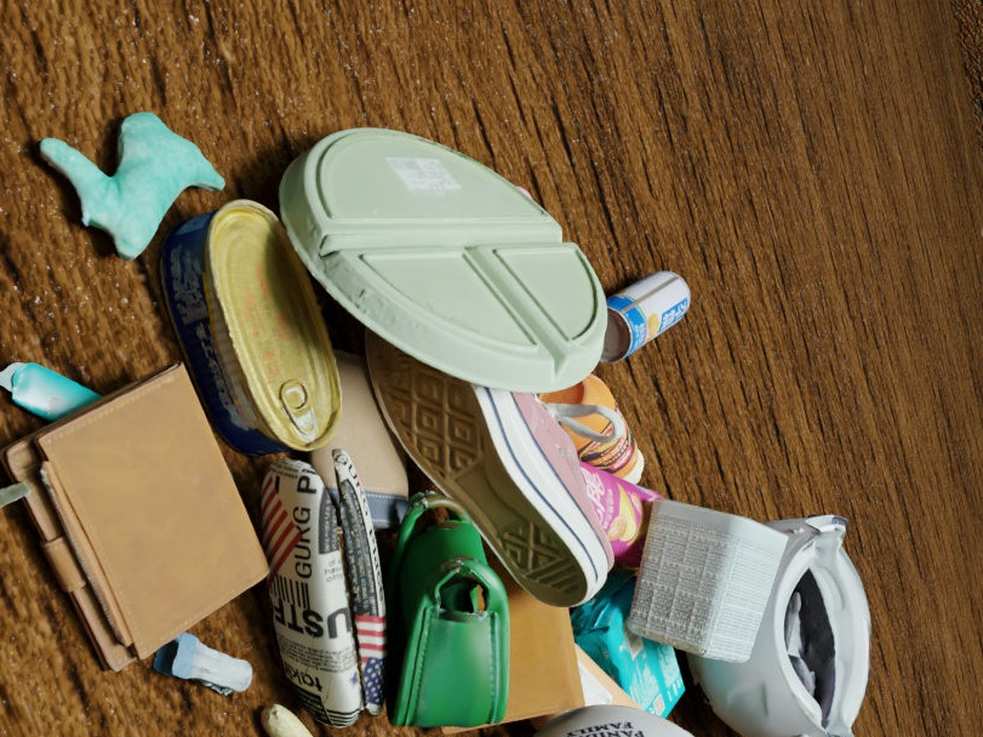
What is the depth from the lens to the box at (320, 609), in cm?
65.2
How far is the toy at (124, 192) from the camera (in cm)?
60.6
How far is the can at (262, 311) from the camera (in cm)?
64.8
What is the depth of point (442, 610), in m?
0.65
